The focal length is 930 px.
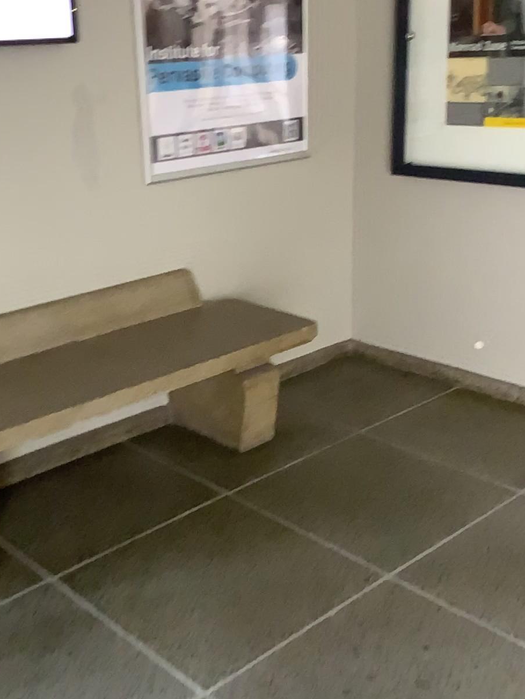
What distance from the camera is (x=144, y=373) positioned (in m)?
2.97

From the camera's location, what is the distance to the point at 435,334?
4.07 m

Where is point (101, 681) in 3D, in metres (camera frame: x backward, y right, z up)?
(-2.25, -0.39, -0.80)

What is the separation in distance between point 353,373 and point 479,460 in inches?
36.9

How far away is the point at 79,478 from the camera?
3.21 m

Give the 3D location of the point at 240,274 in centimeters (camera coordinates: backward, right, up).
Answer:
(-388, -9, 32)

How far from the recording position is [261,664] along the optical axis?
90.9 inches

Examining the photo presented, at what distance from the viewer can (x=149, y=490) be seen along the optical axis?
10.3ft

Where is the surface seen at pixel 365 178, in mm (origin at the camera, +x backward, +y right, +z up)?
(-4158, 465, 768)

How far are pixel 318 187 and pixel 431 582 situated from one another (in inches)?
77.6

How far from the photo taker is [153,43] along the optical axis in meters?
3.29

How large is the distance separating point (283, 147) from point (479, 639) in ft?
7.15

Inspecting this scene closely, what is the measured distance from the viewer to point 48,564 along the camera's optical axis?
2715mm

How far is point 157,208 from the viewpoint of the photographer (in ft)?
11.4

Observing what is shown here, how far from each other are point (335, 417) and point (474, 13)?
1643 millimetres

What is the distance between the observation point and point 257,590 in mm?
2598
